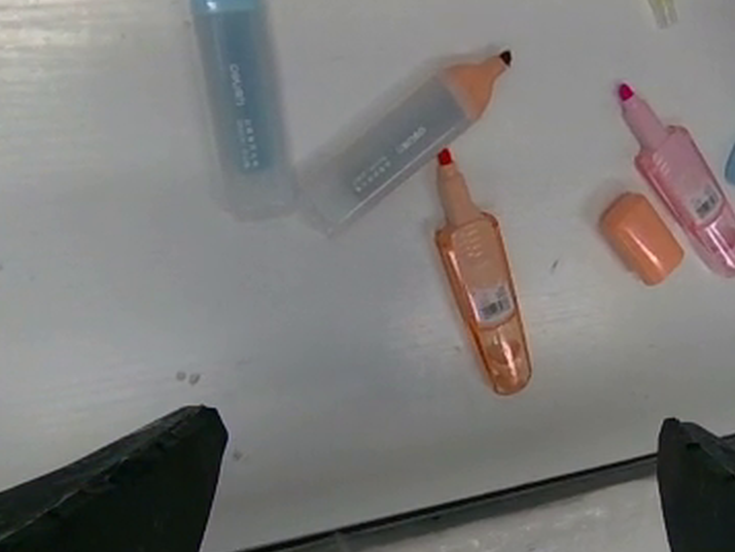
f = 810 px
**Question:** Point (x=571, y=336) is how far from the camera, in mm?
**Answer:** 373 mm.

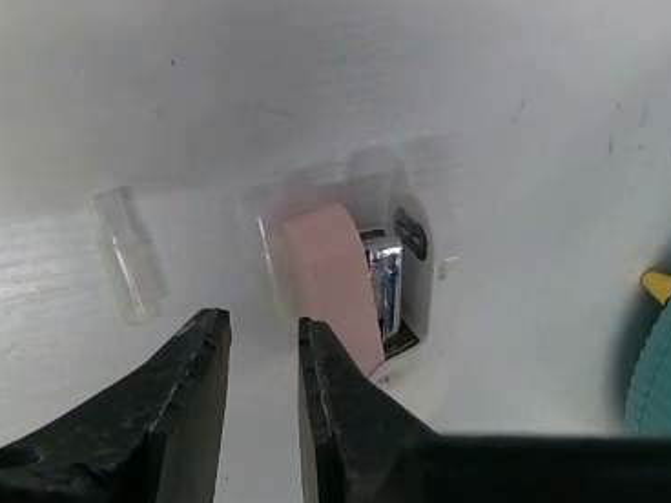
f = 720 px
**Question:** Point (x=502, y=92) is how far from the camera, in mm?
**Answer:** 197 mm.

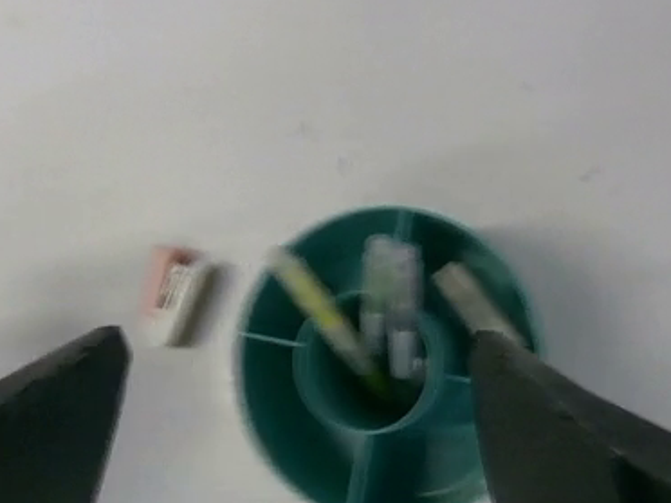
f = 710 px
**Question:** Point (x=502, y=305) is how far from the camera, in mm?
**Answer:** 352 mm.

